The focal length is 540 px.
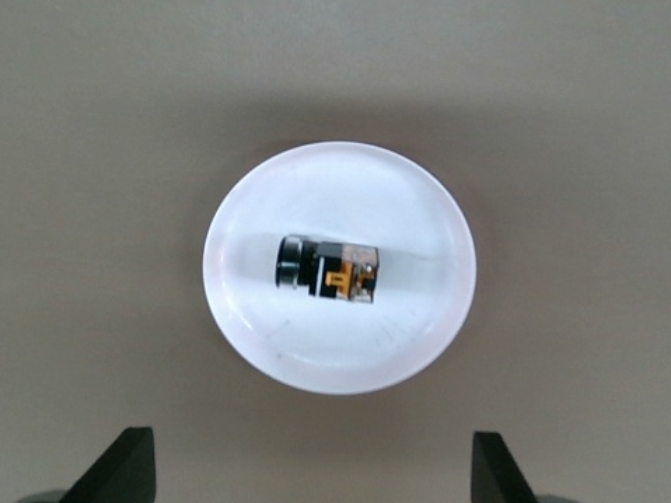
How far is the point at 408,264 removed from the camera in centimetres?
38.3

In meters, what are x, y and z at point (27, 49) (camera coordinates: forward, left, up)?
(0.342, 0.193, 0.126)

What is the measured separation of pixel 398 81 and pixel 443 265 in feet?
0.424

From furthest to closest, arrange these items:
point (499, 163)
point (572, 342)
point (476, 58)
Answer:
point (572, 342), point (499, 163), point (476, 58)

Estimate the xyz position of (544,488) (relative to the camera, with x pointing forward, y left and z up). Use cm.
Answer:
(44.2, -17.3, -19.6)

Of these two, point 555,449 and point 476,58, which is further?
point 555,449

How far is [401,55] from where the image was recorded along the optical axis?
33.7cm

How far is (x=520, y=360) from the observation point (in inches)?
16.02

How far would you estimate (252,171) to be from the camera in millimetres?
344

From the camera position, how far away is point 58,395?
42.6 cm

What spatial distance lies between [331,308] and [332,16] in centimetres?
19.8

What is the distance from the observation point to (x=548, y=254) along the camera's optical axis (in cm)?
37.9

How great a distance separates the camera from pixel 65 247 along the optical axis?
0.385m

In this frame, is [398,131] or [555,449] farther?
[555,449]

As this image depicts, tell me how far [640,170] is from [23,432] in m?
0.503

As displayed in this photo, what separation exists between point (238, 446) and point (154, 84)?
0.280 meters

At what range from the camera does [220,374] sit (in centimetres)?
41.7

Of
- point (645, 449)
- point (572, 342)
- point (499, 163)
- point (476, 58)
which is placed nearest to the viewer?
point (476, 58)

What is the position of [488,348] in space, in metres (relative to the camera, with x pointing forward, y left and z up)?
(0.404, -0.115, -0.073)

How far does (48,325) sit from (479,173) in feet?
1.085

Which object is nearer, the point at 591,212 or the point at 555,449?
the point at 591,212

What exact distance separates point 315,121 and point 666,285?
277 mm

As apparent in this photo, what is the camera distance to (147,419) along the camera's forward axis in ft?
1.417
